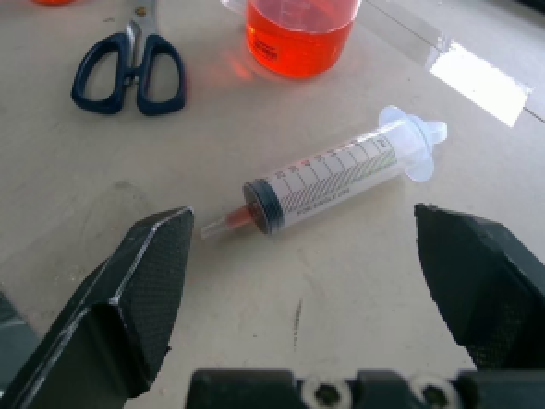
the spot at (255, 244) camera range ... 211 millimetres.
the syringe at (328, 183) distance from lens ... 214 millimetres.
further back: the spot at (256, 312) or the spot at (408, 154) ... The spot at (408, 154).
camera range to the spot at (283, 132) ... 247 millimetres.
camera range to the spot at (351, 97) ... 262 millimetres.
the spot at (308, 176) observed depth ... 211 millimetres.
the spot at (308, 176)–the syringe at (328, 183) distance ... 14 millimetres.
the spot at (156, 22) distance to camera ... 285 millimetres.
